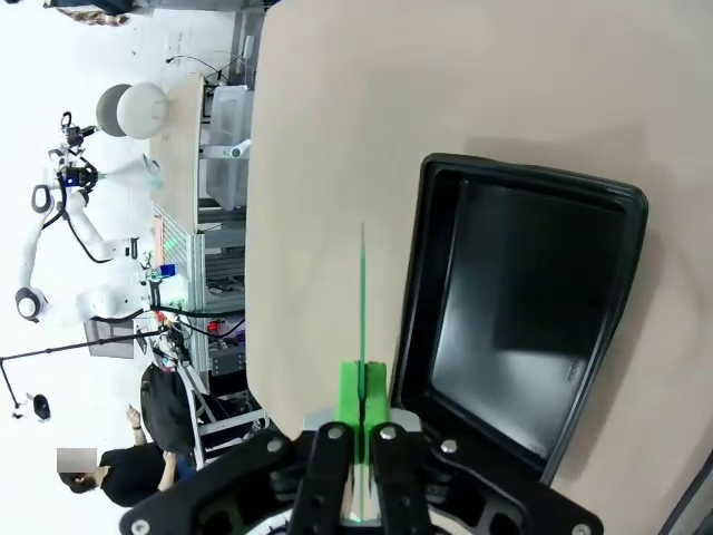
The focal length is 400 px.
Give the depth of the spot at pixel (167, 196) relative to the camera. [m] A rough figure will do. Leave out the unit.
1.70
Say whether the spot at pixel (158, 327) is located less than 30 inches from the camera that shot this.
No.
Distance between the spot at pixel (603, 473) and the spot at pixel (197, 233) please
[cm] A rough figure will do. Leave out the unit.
149
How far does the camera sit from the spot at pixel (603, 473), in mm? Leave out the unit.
186
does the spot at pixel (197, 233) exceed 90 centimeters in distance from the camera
Yes.
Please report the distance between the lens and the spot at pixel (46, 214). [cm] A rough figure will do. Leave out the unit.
121
